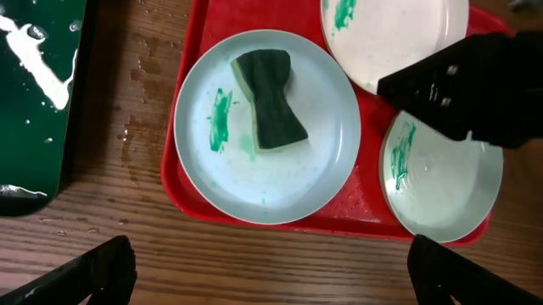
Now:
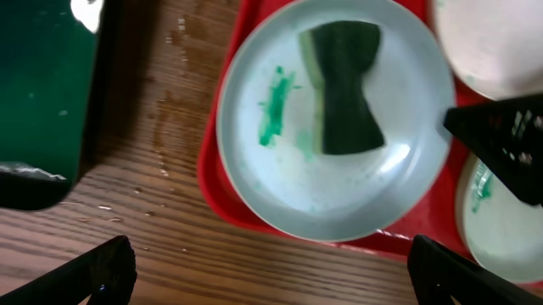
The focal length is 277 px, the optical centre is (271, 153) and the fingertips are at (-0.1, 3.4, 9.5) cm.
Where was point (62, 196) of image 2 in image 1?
[45, 205]
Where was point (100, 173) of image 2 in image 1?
[77, 189]
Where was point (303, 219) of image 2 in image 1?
[257, 210]
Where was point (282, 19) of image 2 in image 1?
[217, 52]
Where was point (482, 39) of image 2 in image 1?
[370, 55]
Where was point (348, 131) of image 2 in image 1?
[276, 128]
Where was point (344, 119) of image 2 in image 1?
[271, 120]
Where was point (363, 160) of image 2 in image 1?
[297, 155]
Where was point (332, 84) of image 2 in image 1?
[259, 95]
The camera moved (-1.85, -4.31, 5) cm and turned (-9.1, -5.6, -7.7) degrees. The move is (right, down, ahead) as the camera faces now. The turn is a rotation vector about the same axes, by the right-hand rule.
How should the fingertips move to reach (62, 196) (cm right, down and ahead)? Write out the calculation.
Match in image 1: (45, 205)
Lens distortion: small
Corrected for the turn = (45, 205) rotated by (9.1, 5.6, 7.7) degrees = (87, 132)
Disparity in y = 132 − 196 = -64 px
Pixels from centre = 132 − 153 = -21 px
Depth = (focal length × move down − pixels from centre × move ahead) ÷ disparity = (277 × (-4.31) − (-21) × 5) ÷ (-64) = (-1193.87 − (-105)) ÷ (-64) = -1088.87 ÷ (-64) = 17.0 cm
Right of the camera ≈ -13.1 cm
Down from the camera ≈ 2.7 cm
Offset = (right, down, depth) − fingertips = (-13.1, 2.7, 17.0) − (-0.1, 3.4, 9.5) = (-13.0, -0.7, 7.5) cm
Would the fingertips close on that exact spot? no
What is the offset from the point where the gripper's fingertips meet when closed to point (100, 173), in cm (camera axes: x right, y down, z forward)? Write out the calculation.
Match in image 1: (77, 189)
Lens distortion: small
Corrected for the turn = (77, 189) rotated by (9.1, 5.6, 7.7) degrees = (115, 121)
Disparity in y = 121 − 173 = -52 px
Pixels from centre = 121 − 153 = -32 px
Depth = (focal length × move down − pixels from centre × move ahead) ÷ disparity = (277 × (-4.31) − (-32) × 5) ÷ (-52) = (-1193.87 − (-160)) ÷ (-52) = -1033.87 ÷ (-52) = 19.9 cm
Right of the camera ≈ -12.5 cm
Down from the camera ≈ 1.4 cm
Offset = (right, down, depth) − fingertips = (-12.5, 1.4, 19.9) − (-0.1, 3.4, 9.5) = (-12.4, -2.0, 10.4) cm
Would the fingertips close on that exact spot? no
